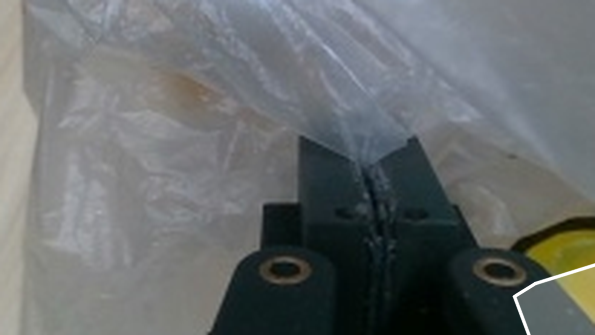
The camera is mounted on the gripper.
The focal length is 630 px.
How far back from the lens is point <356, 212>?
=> Roughly 8.6 cm.
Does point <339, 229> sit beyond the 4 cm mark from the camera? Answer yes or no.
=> Yes.
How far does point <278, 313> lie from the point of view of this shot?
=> Roughly 6.7 cm.
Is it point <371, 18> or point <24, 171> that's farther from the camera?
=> Point <24, 171>.
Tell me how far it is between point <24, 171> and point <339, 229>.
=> Roughly 25.6 cm.
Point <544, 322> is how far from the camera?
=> Roughly 6.5 cm.
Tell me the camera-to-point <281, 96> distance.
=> Roughly 12.7 cm.
